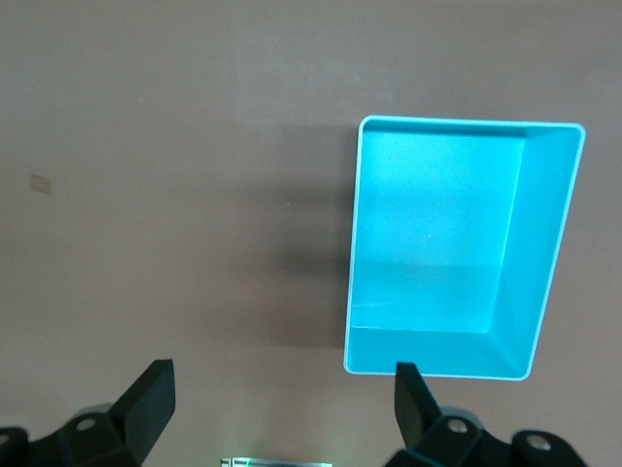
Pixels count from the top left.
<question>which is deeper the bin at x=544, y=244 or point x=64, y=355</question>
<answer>point x=64, y=355</answer>
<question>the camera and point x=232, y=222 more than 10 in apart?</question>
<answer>yes</answer>
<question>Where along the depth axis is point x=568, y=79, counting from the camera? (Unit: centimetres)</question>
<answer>47.6 cm</answer>
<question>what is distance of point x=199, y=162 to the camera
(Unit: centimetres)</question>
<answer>51.6 cm</answer>
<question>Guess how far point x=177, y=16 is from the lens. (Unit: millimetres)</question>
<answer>468 mm</answer>
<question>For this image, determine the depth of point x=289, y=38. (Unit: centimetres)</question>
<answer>47.2 cm</answer>
